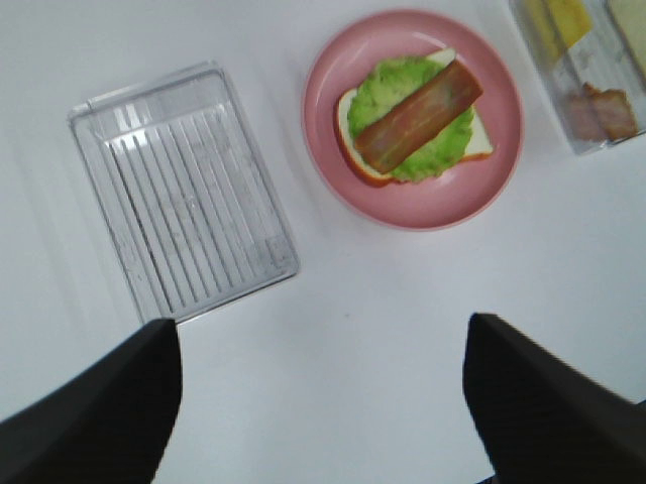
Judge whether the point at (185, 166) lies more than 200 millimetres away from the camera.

yep

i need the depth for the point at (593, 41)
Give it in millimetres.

521 millimetres

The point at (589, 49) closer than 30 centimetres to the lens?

nope

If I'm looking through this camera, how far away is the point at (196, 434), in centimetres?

42.6 centimetres

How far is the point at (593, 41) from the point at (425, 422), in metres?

0.418 metres

